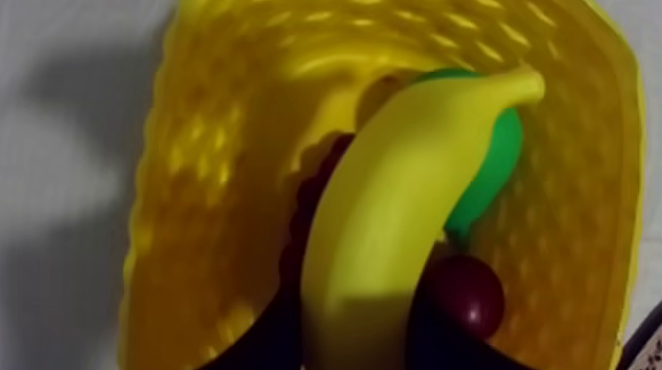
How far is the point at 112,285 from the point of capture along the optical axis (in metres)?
0.247

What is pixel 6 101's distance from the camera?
0.254 m

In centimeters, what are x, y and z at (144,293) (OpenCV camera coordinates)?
(-7.2, 4.1, 15.5)

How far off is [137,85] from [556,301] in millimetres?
271

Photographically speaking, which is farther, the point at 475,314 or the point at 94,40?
the point at 94,40

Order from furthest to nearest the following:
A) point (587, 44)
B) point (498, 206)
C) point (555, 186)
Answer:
point (498, 206), point (555, 186), point (587, 44)

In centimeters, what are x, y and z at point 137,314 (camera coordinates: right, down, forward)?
(-7.3, 4.9, 15.0)

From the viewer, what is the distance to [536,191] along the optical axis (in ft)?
0.708

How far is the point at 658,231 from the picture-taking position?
271 millimetres

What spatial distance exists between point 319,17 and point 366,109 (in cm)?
6.3

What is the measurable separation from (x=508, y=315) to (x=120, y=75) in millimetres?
277

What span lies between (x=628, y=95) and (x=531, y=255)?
98mm

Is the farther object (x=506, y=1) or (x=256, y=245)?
(x=256, y=245)

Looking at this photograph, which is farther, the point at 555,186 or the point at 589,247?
the point at 555,186

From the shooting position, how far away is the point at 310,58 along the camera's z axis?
0.257m

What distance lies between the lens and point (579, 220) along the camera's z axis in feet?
0.614

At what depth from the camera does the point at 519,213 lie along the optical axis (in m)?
0.227

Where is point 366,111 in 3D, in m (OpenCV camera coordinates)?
(0.021, -0.044, 0.260)

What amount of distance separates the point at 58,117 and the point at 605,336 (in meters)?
0.338

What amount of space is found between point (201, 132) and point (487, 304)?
16.5 centimetres

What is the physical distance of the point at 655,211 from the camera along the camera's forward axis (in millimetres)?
272

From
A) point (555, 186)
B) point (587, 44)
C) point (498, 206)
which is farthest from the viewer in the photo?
point (498, 206)

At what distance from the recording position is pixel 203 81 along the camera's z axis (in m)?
0.181
